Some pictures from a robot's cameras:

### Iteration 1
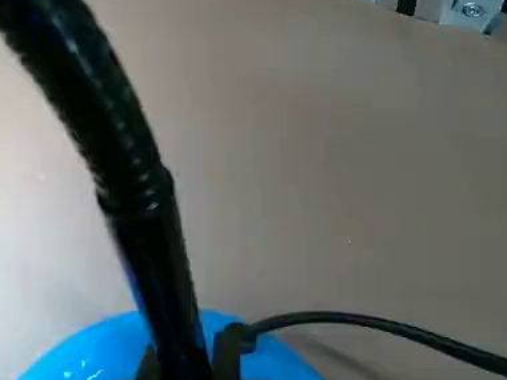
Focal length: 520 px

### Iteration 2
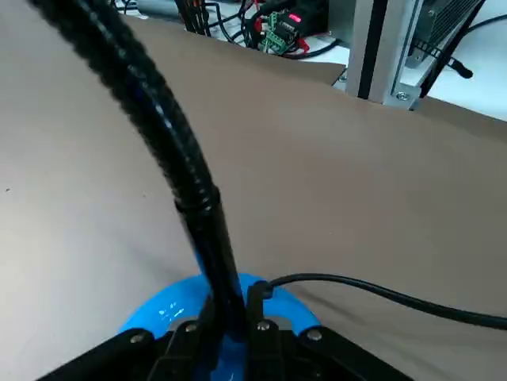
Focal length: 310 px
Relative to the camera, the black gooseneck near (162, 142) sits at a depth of 6.2cm.
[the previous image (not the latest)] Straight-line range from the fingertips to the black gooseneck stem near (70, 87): 11.5cm.
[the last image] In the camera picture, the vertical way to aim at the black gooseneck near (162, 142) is up.
